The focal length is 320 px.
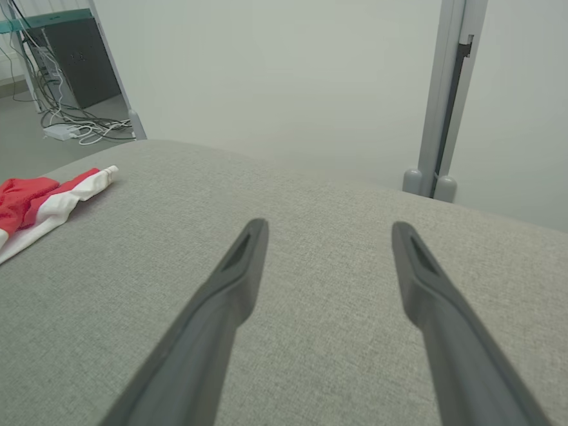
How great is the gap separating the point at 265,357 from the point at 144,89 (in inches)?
42.13

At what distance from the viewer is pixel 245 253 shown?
0.304 ft

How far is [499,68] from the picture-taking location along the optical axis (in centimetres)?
45.5

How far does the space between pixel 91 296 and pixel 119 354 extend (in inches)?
2.83

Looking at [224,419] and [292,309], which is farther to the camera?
[292,309]

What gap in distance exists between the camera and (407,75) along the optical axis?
55.1 cm

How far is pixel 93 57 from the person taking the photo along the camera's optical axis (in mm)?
2090

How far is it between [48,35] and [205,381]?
94.30 inches

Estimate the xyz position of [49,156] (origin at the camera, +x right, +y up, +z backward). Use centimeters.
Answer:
(-104.1, 25.5, -155.9)

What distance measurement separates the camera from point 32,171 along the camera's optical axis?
4.767ft

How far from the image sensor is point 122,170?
487 millimetres

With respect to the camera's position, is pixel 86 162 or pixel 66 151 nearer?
pixel 86 162

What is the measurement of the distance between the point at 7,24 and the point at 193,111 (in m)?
1.71

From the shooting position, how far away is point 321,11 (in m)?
0.59

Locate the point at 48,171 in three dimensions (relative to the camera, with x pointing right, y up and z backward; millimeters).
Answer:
(-959, 170, -1426)

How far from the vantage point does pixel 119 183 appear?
447 millimetres

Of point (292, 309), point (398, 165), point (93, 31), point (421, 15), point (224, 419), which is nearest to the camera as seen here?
point (224, 419)

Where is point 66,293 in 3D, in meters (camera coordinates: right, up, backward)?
(-0.178, -0.067, -0.286)

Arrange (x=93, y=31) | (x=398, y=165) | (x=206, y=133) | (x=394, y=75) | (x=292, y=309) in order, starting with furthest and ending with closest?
(x=93, y=31) → (x=206, y=133) → (x=398, y=165) → (x=394, y=75) → (x=292, y=309)

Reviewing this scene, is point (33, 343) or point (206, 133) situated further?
point (206, 133)

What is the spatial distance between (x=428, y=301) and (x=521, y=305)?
0.662 feet

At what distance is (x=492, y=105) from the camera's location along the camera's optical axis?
487 millimetres

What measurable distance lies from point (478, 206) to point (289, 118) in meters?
0.47
